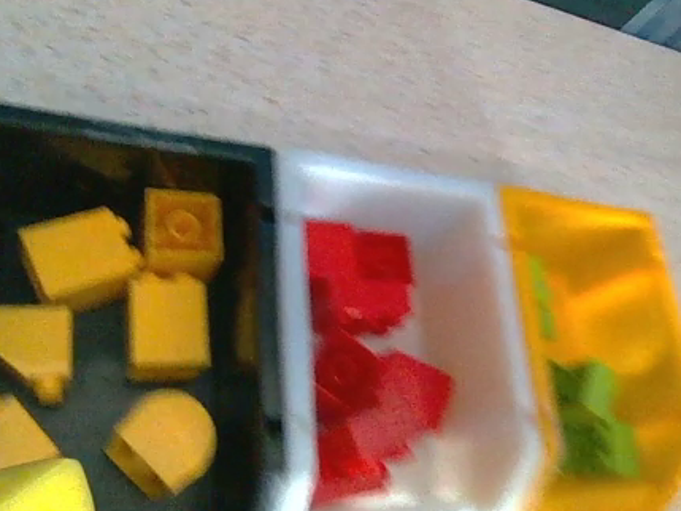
Operator: hey, in this photo is the white bin near (451, 221) on the left or right side of the yellow bin near (616, 316)? Return JSON.
Robot: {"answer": "left"}
Operator: In the image, to move the white bin near (451, 221) to the yellow bin near (616, 316), is the direction down or up? Return JSON.
Robot: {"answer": "down"}
Operator: Along the gripper's pointing axis, does a displacement of 30 centimetres bring the fingertips beyond the plane level with the white bin near (451, 221)? Return JSON.
Robot: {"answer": true}
